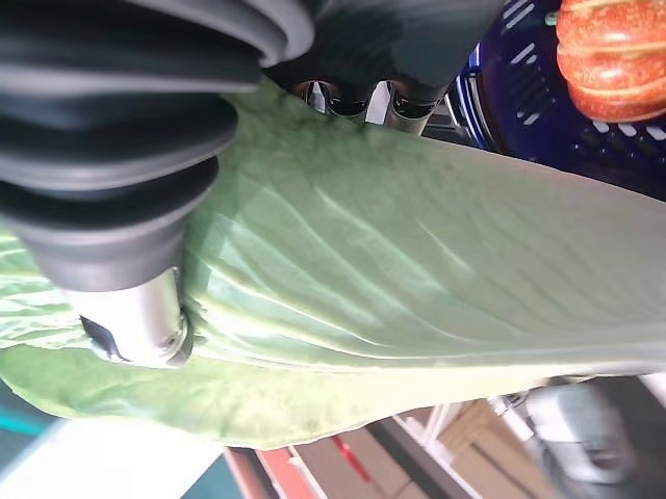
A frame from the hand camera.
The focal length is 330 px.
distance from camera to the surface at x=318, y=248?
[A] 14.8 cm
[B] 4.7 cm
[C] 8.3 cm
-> C
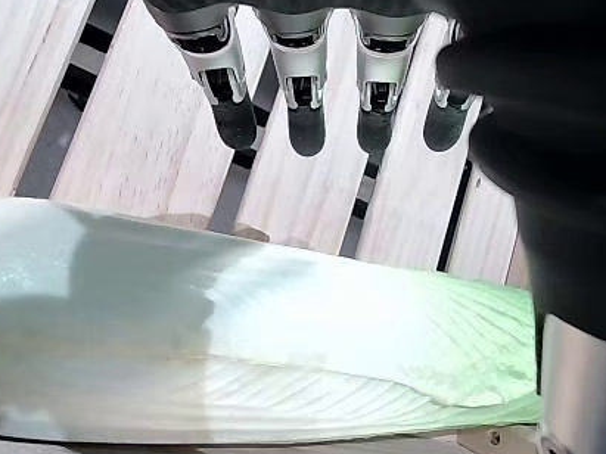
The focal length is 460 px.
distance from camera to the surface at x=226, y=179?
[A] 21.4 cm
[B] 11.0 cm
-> A
